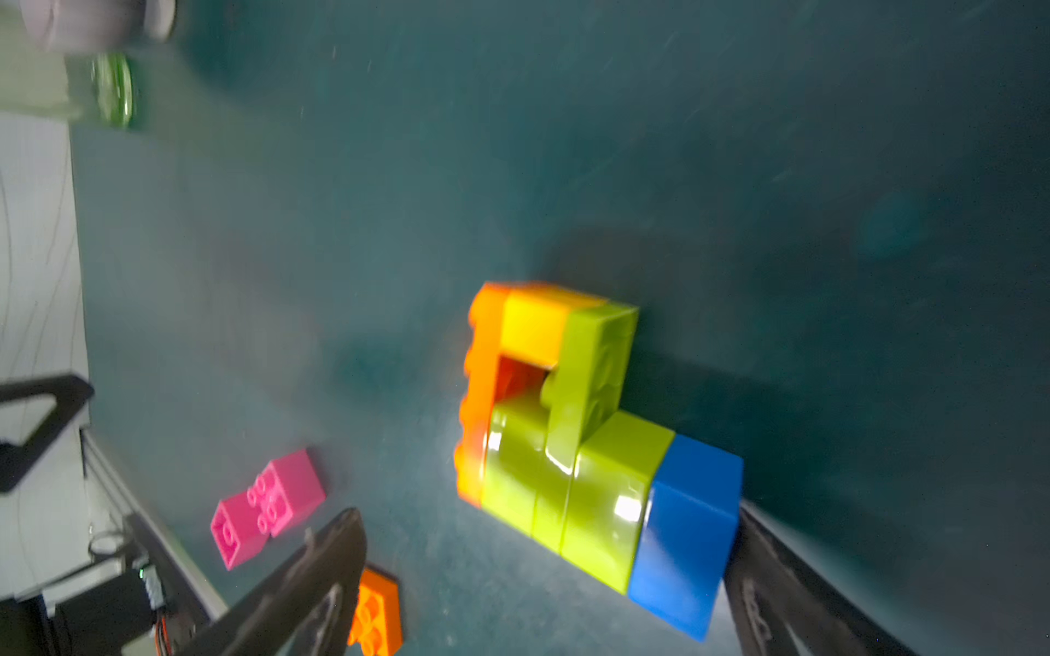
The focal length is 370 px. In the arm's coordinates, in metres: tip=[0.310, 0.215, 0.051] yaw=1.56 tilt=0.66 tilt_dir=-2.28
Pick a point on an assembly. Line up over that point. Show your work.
Assembly: pixel (585, 448)
Spot straight below the gripper: (546, 520)
Error right in the picture ≈ 0.010 m
Error up in the picture ≈ 0.020 m
Picture right, in the arm's axes = (cos(yaw), sin(yaw)) = (cos(1.56), sin(1.56)) = (0.011, 1.000)
Picture up, in the arm's axes = (-sin(yaw), cos(yaw)) = (-1.000, 0.011)
Move = error right × picture right + error up × picture up = 0.010 × (0.011, 1.000) + 0.020 × (-1.000, 0.011) = (-0.020, 0.010) m
New position = tip + move = (0.310, 0.215) + (-0.020, 0.010) = (0.290, 0.225) m
Distance to move = √((-0.020)² + 0.010²) = 0.022 m
Lined up before the move (within 0.02 m)? 0.022 ≥ 0.02, so no
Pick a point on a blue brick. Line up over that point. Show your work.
Blue brick: pixel (687, 534)
Spot straight below the gripper: (546, 520)
Error right in the picture ≈ 0.035 m
Error up in the picture ≈ 0.007 m (measured parallel to the ground, though from here the point appears below the landing spot)
Picture right, in the arm's axes = (cos(yaw), sin(yaw)) = (cos(1.56), sin(1.56)) = (0.011, 1.000)
Picture up, in the arm's axes = (-sin(yaw), cos(yaw)) = (-1.000, 0.011)
Move = error right × picture right + error up × picture up = 0.035 × (0.011, 1.000) + 0.007 × (-1.000, 0.011) = (-0.007, 0.035) m
New position = tip + move = (0.310, 0.215) + (-0.007, 0.035) = (0.303, 0.250) m
Distance to move = √((-0.007)² + 0.035²) = 0.036 m
Lined up before the move (within 0.02 m)? 0.036 ≥ 0.02, so no
